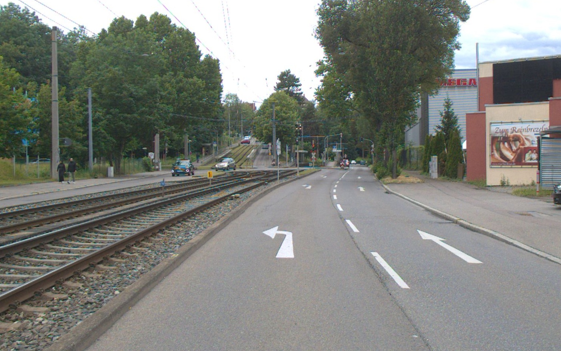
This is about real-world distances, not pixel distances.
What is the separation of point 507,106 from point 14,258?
89.4ft

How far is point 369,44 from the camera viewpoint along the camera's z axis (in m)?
43.5

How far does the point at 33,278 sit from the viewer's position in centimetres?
869

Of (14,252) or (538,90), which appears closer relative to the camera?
(14,252)

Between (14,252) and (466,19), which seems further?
(466,19)

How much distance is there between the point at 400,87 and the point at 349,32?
777 centimetres

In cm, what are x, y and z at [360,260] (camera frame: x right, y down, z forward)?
(122, 124, 987)

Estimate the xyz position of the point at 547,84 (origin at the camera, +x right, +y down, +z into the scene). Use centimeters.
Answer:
(1555, -508, 3716)

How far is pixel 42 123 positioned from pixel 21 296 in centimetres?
4578

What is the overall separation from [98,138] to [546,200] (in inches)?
1829

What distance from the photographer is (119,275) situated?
835 cm

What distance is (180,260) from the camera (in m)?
9.25

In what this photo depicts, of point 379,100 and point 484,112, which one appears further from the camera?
point 379,100

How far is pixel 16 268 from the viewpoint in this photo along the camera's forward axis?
363 inches

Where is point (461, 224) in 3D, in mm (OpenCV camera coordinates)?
(4672, 1208, 16623)

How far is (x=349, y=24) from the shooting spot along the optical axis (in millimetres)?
46615

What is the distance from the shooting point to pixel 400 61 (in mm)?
41591

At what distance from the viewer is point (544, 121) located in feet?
100

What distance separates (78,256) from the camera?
10582 mm

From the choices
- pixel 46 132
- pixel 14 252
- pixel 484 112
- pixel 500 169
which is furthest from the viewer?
pixel 46 132

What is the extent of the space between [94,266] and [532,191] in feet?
69.3

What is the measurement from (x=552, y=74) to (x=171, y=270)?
3389 cm

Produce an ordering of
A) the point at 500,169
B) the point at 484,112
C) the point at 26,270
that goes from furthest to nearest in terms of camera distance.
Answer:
1. the point at 484,112
2. the point at 500,169
3. the point at 26,270
